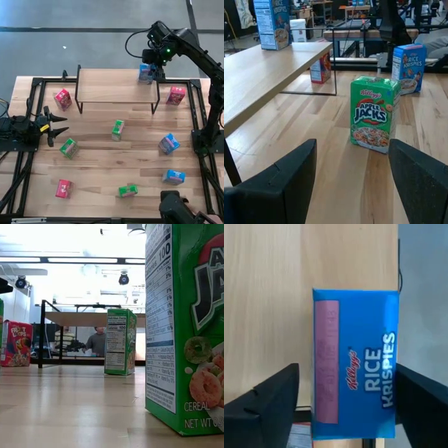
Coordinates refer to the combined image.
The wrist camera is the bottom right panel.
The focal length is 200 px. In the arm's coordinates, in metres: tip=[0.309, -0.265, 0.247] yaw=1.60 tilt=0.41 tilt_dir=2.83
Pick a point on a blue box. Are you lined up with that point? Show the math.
Blue box: pixel (355, 364)
Where the gripper would land: (345, 370)
Error right in the picture ~ -0.002 m
Error up in the picture ~ 0.006 m
Picture right, in the arm's axes = (cos(yaw), sin(yaw)) = (cos(1.60), sin(1.60)) = (-0.029, 1.000)
Picture up, in the arm's axes = (-sin(yaw), cos(yaw)) = (-1.000, -0.029)
Move = error right * picture right + error up * picture up = -0.002 * (-0.029, 1.000) + 0.006 * (-1.000, -0.029) = (-0.006, -0.002) m
Goal = tip + move = (0.309, -0.265) + (-0.006, -0.002) = (0.303, -0.267) m
Length of the move = sqrt((-0.006)**2 + (-0.002)**2) = 0.006 m
Lined up (within 0.02 m)? 0.006 < 0.02, so yes
